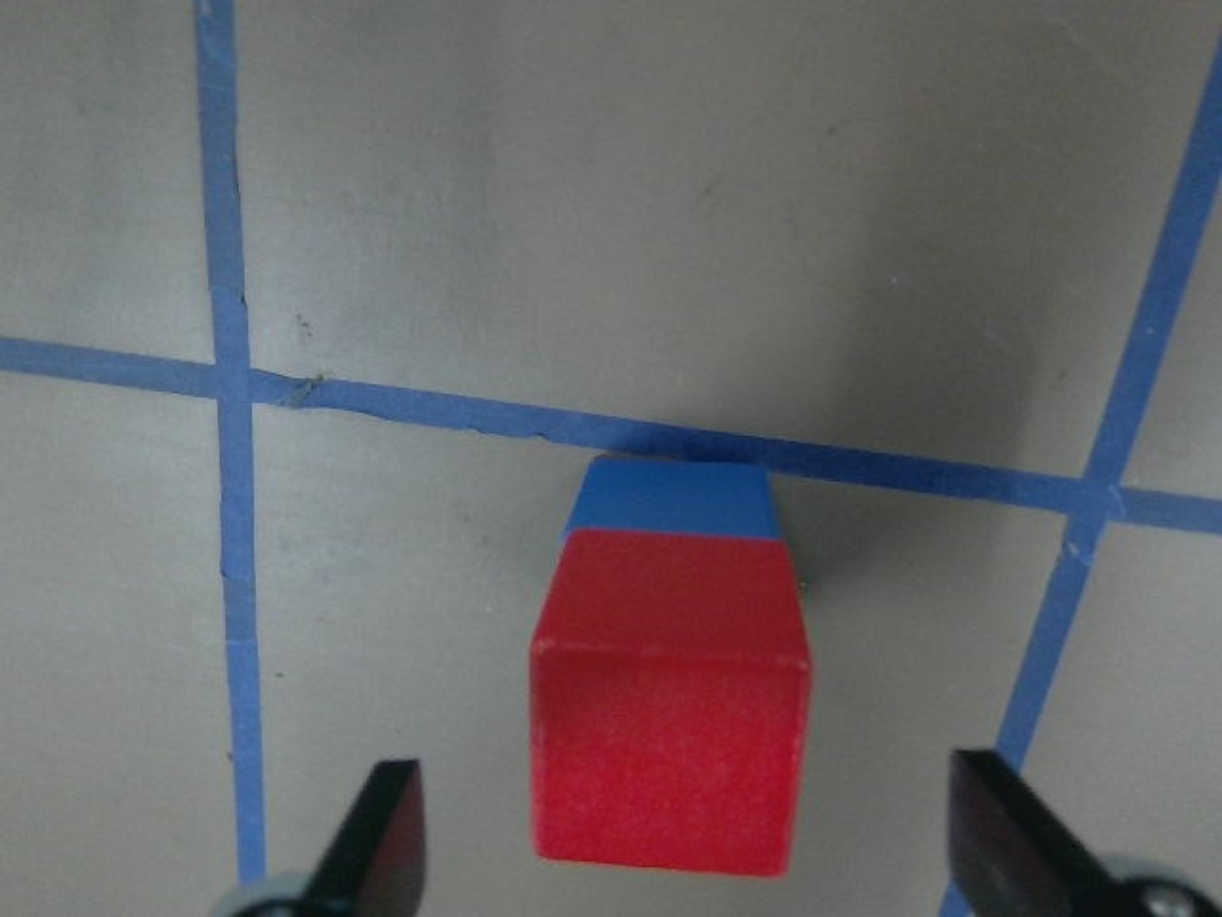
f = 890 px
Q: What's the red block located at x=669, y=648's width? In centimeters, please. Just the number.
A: 4.9
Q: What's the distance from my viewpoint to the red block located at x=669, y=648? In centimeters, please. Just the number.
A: 15.4
